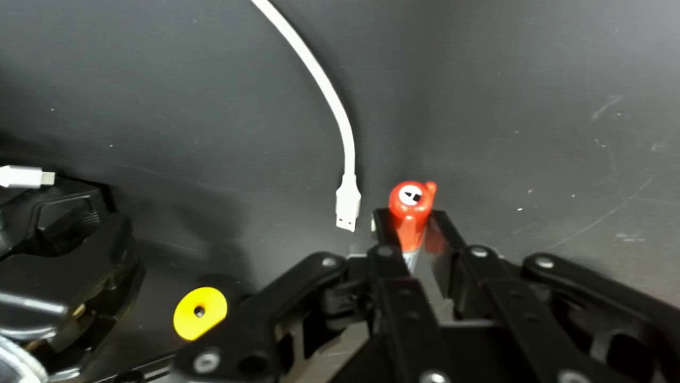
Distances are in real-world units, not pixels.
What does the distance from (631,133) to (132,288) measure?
0.275 m

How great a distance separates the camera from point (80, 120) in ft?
0.701

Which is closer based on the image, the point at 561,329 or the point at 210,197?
the point at 561,329

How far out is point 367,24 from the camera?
17.4 cm

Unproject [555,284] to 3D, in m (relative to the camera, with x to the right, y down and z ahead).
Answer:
(0.062, 0.026, 0.113)

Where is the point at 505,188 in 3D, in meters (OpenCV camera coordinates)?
(0.092, -0.003, 0.219)

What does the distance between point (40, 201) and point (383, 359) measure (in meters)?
0.219

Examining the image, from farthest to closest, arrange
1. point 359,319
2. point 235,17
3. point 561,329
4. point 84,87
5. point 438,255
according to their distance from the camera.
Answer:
point 84,87 → point 235,17 → point 438,255 → point 359,319 → point 561,329

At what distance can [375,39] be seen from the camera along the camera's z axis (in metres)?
0.177

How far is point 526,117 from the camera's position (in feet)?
0.635

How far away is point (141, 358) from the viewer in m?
0.358

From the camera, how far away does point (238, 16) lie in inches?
6.93

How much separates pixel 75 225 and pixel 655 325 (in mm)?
256

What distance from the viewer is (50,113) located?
0.212 m

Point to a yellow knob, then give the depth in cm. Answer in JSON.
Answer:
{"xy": [200, 313], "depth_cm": 24.9}

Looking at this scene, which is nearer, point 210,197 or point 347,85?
point 347,85

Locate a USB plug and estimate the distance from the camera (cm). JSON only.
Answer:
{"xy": [348, 205], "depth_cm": 22.4}

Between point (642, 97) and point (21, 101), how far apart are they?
31.4 centimetres

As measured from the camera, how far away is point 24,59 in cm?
19.5
